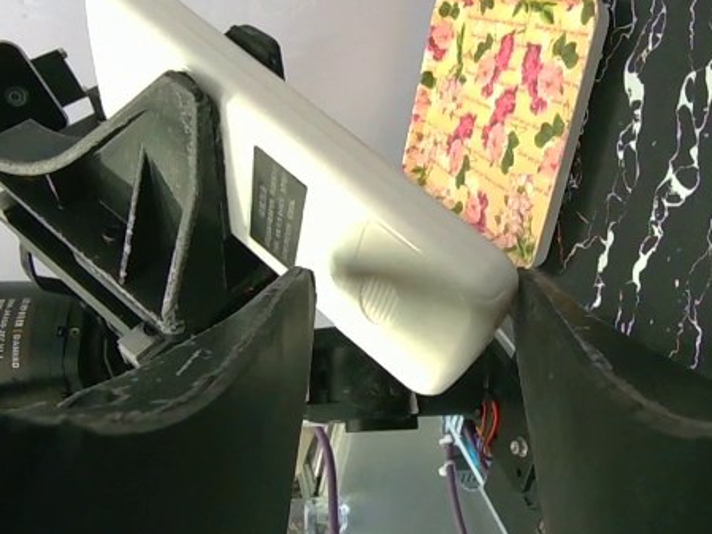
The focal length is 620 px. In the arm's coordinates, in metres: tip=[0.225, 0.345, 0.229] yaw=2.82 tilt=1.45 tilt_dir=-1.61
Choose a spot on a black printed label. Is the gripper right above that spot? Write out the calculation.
Black printed label: pixel (278, 190)
Spot straight below the gripper: (415, 285)
Gap right in the picture ~ -0.004 m
Gap up in the picture ~ 0.022 m
Picture right, in the arm's axes = (cos(yaw), sin(yaw)) = (cos(2.82), sin(2.82)) = (-0.949, 0.316)
Picture up, in the arm's axes = (-sin(yaw), cos(yaw)) = (-0.316, -0.949)
Move = gap right * picture right + gap up * picture up = -0.004 * (-0.949, 0.316) + 0.022 * (-0.316, -0.949) = (-0.003, -0.022) m
New position = tip + move = (0.225, 0.345) + (-0.003, -0.022) = (0.222, 0.323) m
Distance to move = sqrt((-0.003)**2 + (-0.022)**2) = 0.022 m
Lined up (within 0.02 m)? 0.022 >= 0.02, so no
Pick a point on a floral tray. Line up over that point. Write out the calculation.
Floral tray: pixel (514, 51)
Spot straight below the gripper: (415, 285)
Gap right in the picture ~ -0.240 m, ignoring height (the point only appears right of the landing spot because of the viewpoint)
Gap up in the picture ~ 0.285 m
Picture right, in the arm's axes = (cos(yaw), sin(yaw)) = (cos(2.82), sin(2.82)) = (-0.949, 0.316)
Picture up, in the arm's axes = (-sin(yaw), cos(yaw)) = (-0.316, -0.949)
Move = gap right * picture right + gap up * picture up = -0.240 * (-0.949, 0.316) + 0.285 * (-0.316, -0.949) = (0.138, -0.346) m
New position = tip + move = (0.225, 0.345) + (0.138, -0.346) = (0.363, -0.001) m
Distance to move = sqrt(0.138**2 + (-0.346)**2) = 0.373 m
Lined up before the move (within 0.02 m)? 0.373 >= 0.02, so no
